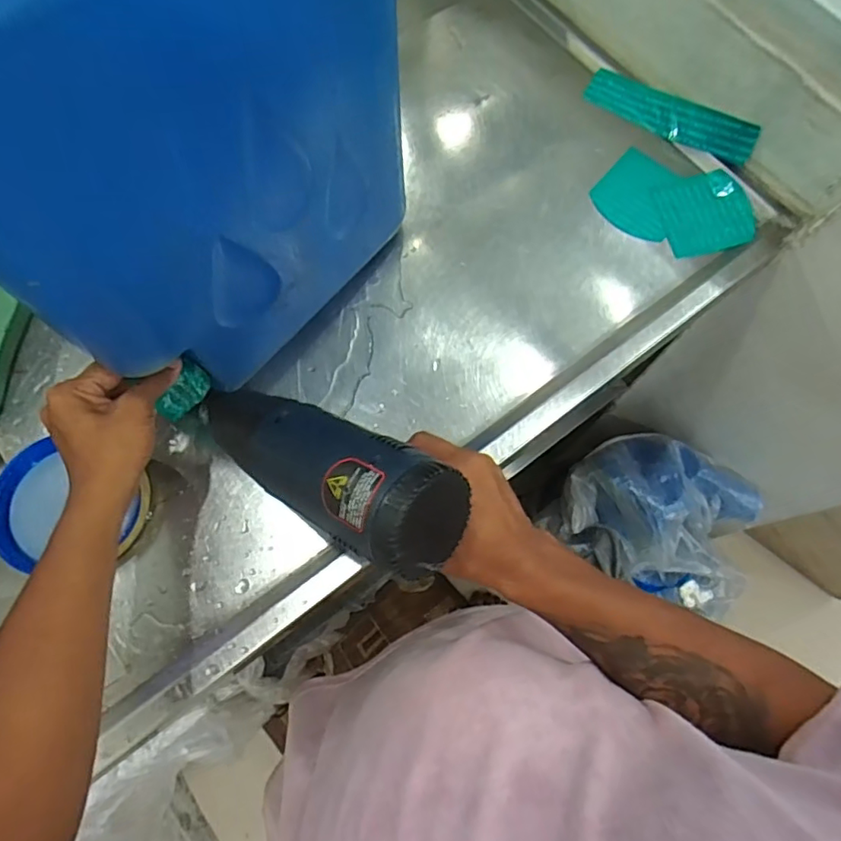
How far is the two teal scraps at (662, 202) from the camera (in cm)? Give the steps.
Edges: (589, 192), (756, 233)
True span ≈ 18.9 cm
Span in pixels = √((756 − 589)² + (233 − 192)²) = 172 px
Focal length ≈ 560 px
Depth = focal length × true span ÷ span in pixels = 560 × 18.9 ÷ 172 = 61.5 cm
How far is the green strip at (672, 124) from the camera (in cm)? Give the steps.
Edges: (585, 87), (754, 149)
True span ≈ 20.5 cm
Span in pixels = √((754 − 585)² + (149 − 87)²) = 180 px
Depth = focal length × true span ÷ span in pixels = 560 × 20.5 ÷ 180 = 63.8 cm
